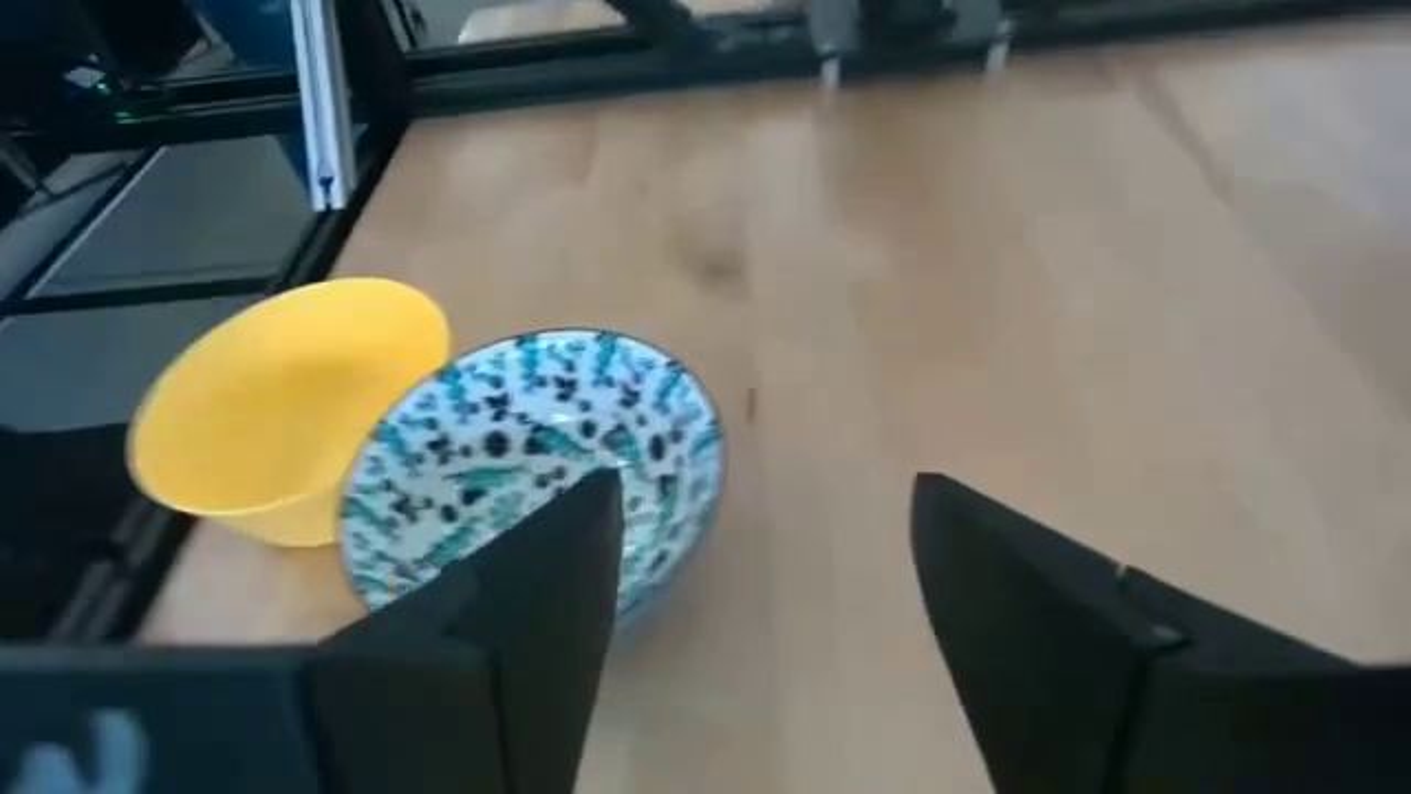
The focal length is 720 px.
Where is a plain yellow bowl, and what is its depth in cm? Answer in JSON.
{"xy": [267, 400], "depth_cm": 29.7}
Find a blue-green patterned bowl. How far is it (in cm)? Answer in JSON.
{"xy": [569, 400], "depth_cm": 26.7}
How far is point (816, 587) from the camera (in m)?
0.239
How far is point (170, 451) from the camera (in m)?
0.266
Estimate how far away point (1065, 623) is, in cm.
6.9
